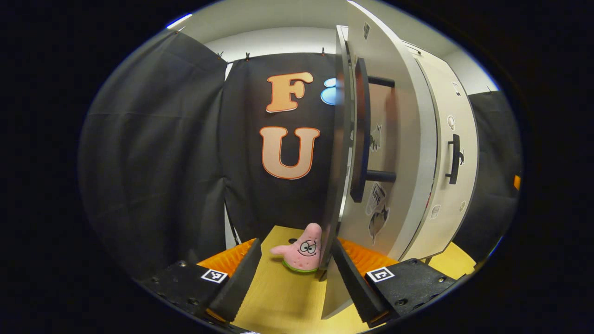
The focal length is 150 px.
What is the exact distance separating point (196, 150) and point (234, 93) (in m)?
0.481

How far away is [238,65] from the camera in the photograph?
2.567 feet

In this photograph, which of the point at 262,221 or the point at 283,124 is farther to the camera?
the point at 262,221

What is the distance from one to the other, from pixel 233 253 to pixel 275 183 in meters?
0.735

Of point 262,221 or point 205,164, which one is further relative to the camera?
point 262,221

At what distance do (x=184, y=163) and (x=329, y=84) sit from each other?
923 millimetres

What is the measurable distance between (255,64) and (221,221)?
1.232 metres

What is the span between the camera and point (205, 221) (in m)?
0.688

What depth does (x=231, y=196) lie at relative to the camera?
85.6 centimetres

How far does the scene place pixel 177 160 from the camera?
0.547 metres

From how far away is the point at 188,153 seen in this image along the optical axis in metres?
0.611

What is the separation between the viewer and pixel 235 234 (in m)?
0.893

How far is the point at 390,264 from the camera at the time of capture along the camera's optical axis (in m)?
0.073

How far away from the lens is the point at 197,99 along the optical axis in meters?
0.609

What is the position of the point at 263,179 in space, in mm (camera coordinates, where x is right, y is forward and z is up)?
(-188, 843, -71)

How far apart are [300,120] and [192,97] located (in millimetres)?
638

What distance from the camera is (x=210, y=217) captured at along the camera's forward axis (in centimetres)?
72.7

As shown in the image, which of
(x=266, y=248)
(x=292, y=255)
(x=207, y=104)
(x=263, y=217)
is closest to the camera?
(x=292, y=255)

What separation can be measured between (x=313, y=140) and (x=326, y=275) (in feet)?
2.327

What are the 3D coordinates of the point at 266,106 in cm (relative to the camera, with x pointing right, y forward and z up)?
(-17.5, 78.1, 40.9)

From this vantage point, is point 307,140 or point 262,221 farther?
point 262,221

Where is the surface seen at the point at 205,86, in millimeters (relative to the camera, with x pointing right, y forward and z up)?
(-550, 643, 566)

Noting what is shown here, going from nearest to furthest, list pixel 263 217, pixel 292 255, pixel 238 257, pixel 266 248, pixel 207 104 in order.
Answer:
pixel 238 257 < pixel 292 255 < pixel 266 248 < pixel 207 104 < pixel 263 217
